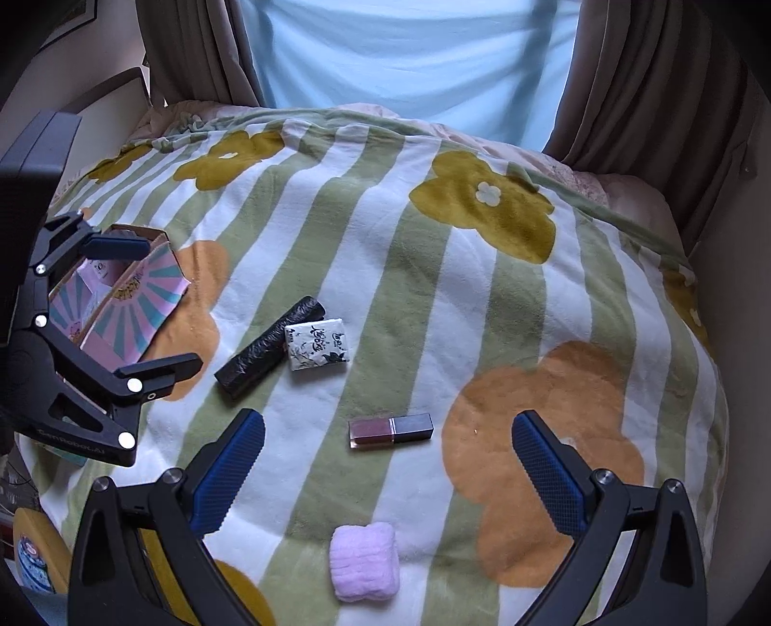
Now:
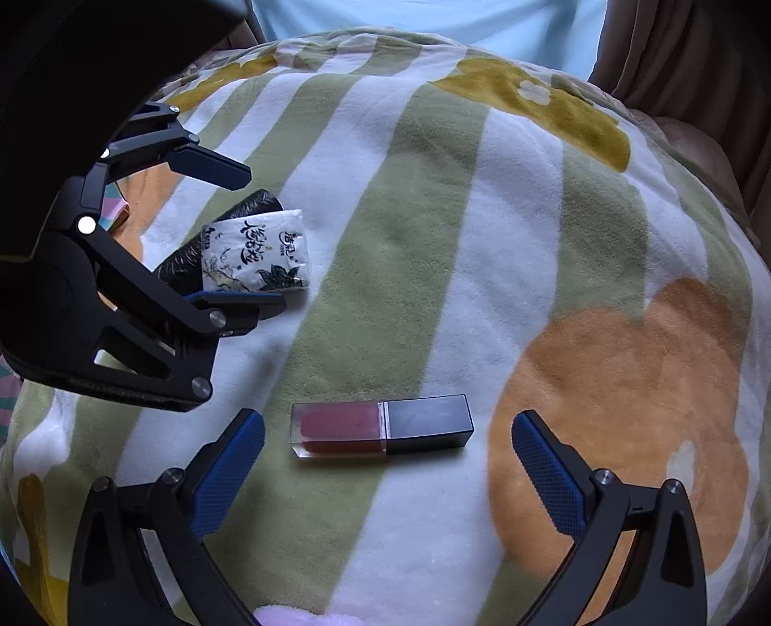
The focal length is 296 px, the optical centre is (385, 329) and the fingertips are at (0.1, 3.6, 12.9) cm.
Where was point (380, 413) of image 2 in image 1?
[390, 423]
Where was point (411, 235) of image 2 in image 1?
[400, 330]
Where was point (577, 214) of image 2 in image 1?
[497, 309]
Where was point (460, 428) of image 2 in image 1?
[427, 428]
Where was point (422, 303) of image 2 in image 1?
[407, 369]
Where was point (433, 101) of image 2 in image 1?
[413, 225]
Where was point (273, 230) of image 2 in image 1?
[328, 332]
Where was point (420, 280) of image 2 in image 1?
[406, 357]
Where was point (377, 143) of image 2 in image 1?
[377, 260]
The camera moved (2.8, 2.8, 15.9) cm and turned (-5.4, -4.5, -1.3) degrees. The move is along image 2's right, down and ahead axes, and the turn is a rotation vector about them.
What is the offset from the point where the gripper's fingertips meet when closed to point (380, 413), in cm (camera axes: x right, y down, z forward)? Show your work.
Match in image 1: (390, 423)
Lens distortion: small
Corrected for the turn = (390, 423) rotated by (5.4, 4.5, 1.3) degrees = (411, 394)
Disparity in x = 411 - 380 = 31 px
Pixels from centre = 411 - 385 = 26 px
Depth = (focal length · move right - pixels from centre · move ahead) / disparity = (296 · 2.8 - 26 · 15.9) / 31 = (828.8 - 413.4) / 31 = 415.4 / 31 = 13.4 cm
Right of the camera = (x - centre x) · depth / focal length = (380 - 385) · 13.4 / 296 = -0.2 cm
Down from the camera = (y - centre y) · depth / focal length = (413 - 329) · 13.4 / 296 = 3.8 cm
Offset = (right, down, depth) - fingertips = (-0.2, 3.8, 13.4) - (0.1, 3.6, 12.9) = (-0.3, 0.2, 0.5) cm
Is that point where the fingertips would close? yes
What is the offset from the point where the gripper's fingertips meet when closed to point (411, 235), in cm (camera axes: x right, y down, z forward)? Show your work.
Match in image 1: (400, 330)
Lens distortion: small
Corrected for the turn = (400, 330) rotated by (5.4, 4.5, 1.3) degrees = (424, 303)
Disparity in y = 303 - 235 = 68 px
Pixels from centre = 303 - 329 = -26 px
Depth = (focal length · move down - pixels from centre · move ahead) / disparity = (296 · 2.8 - (-26) · 15.9) / 68 = (828.8 - (-413.4)) / 68 = 1242.2 / 68 = 18.3 cm
Right of the camera ≈ 1.6 cm
Down from the camera ≈ -6.0 cm
Offset = (right, down, depth) - fingertips = (1.6, -6.0, 18.3) - (0.1, 3.6, 12.9) = (1.5, -9.6, 5.4) cm
Is that point where the fingertips would close? no
